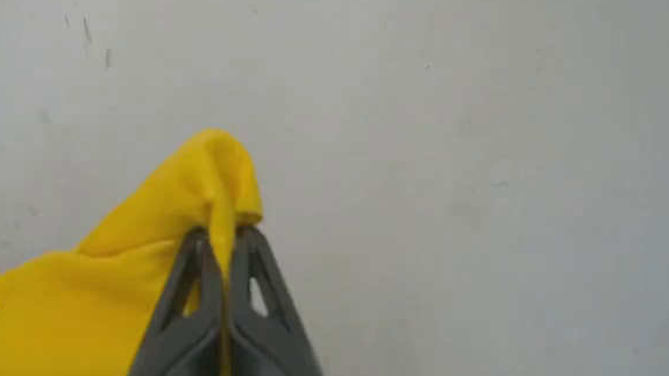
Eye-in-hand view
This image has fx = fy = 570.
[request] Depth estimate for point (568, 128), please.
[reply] around 36.6 cm
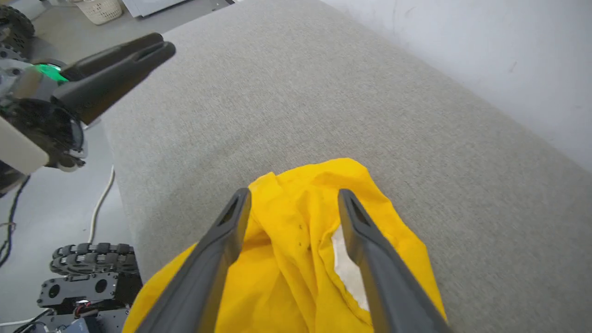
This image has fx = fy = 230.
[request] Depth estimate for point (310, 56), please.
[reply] around 36.6 cm
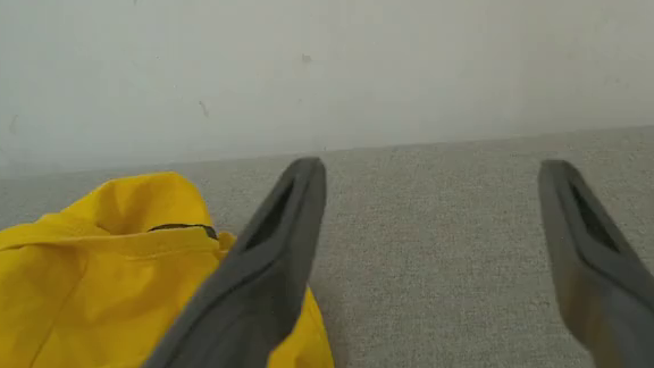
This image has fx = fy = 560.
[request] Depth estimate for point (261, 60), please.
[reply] around 58.3 cm
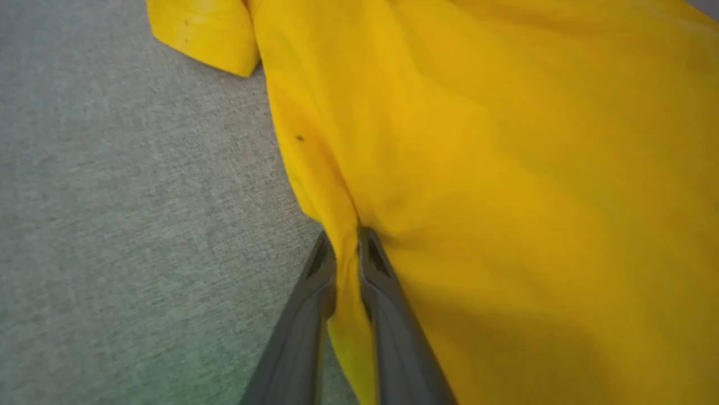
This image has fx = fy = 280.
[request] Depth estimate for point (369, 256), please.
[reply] around 8.5 cm
